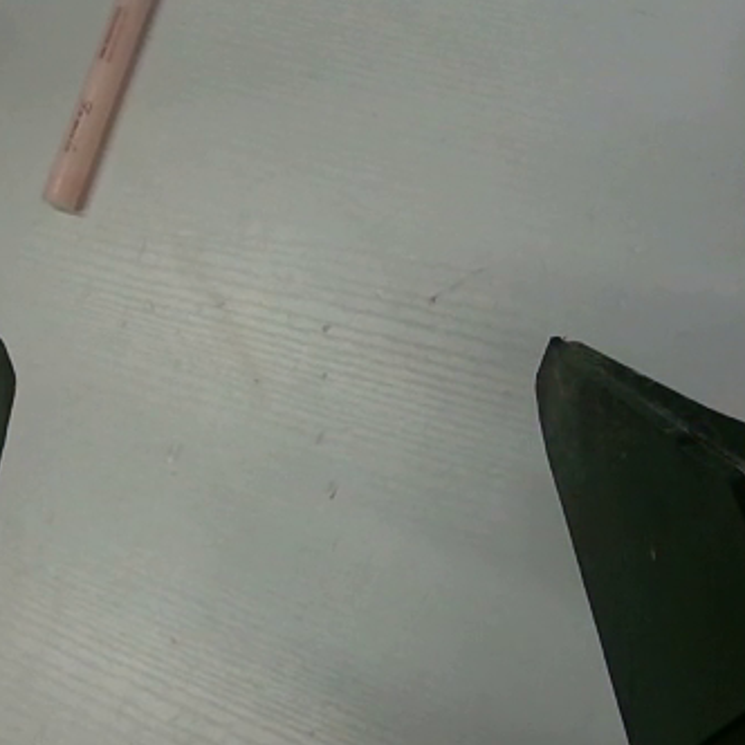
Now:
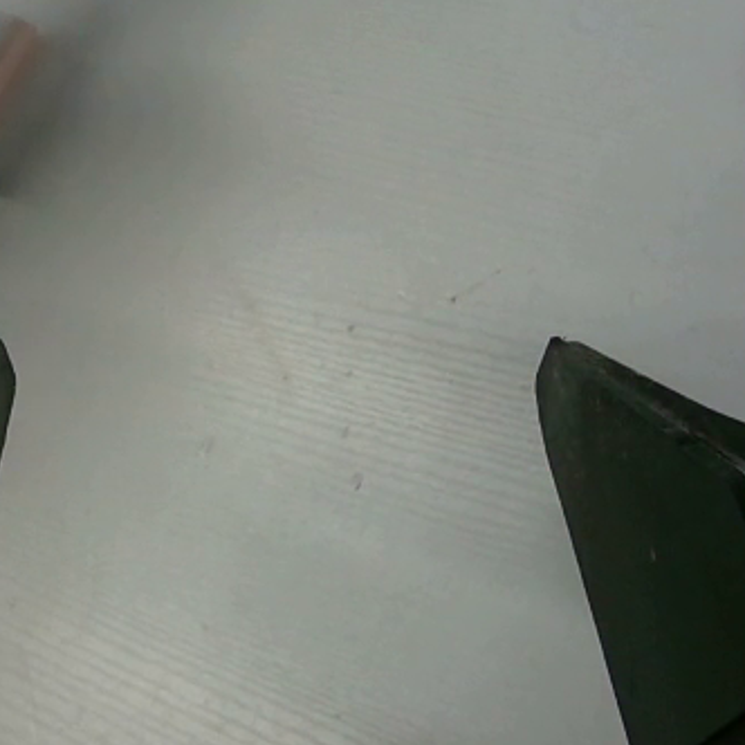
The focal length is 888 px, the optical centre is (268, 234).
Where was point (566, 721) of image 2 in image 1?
[546, 738]
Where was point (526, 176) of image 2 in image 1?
[510, 169]
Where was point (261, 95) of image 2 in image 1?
[231, 77]
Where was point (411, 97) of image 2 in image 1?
[391, 83]
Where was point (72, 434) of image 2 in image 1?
[32, 437]
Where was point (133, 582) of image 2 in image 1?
[97, 594]
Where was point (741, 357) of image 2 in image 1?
[729, 364]
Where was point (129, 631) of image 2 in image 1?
[93, 645]
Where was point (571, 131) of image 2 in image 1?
[557, 122]
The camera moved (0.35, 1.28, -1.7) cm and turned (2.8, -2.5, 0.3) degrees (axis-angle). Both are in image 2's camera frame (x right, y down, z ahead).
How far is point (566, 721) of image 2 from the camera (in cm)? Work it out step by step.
In image 1: (546, 738)
Lens distortion: small
Corrected for the turn = (546, 738) rotated by (-2.8, 2.5, -0.3) degrees = (601, 804)
Parallax in y = 804 - 721 = 83 px
Pixels from centre = 804 - 234 = 570 px
Depth = (focal length * move down - pixels from centre * move ahead) / parallax = (888 * 1.28 - 570 * (-1.7)) / 83 = (1136.64 - (-969)) / 83 = 2105.64 / 83 = 25.4 cm
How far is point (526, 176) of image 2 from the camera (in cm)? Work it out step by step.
In image 1: (510, 169)
Lens distortion: small
Corrected for the turn = (510, 169) rotated by (-2.8, 2.5, -0.3) degrees = (551, 211)
Parallax in y = 211 - 176 = 35 px
Pixels from centre = 211 - 234 = -23 px
Depth = (focal length * move down - pixels from centre * move ahead) / parallax = (888 * 1.28 - (-23) * (-1.7)) / 35 = (1136.64 - 39.1) / 35 = 1097.54 / 35 = 31.4 cm
